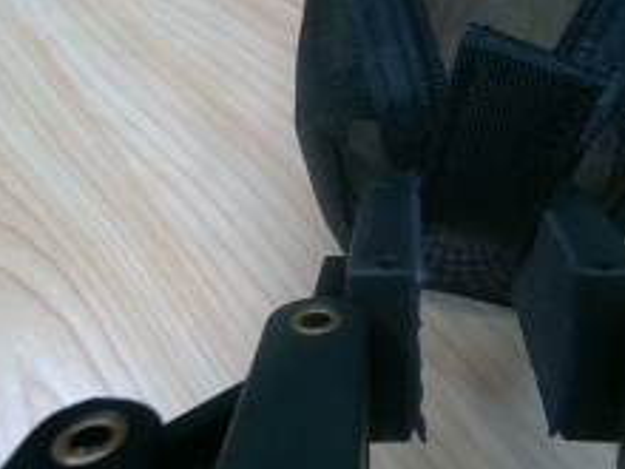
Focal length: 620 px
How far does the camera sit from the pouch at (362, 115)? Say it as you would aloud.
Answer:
Nine centimetres.
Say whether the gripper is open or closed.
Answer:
The gripper is open, with a gap between its two jaws.
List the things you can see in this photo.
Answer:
A dark fabric bag or pouch with zips and a mesh flap, a black gripper, and a light wood-grain surface.
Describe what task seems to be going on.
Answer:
The gripper seems to be reaching for the dark fabric item, perhaps to grasp it or its flap.
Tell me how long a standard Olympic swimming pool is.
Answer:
A standard Olympic swimming pool is 50 metres long.
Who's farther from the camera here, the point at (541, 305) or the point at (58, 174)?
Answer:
The point at (58, 174).
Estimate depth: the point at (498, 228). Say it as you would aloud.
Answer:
Nine centimetres.
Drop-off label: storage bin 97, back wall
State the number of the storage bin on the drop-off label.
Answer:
Bin 97
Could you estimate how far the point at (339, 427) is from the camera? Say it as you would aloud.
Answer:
Six centimetres.
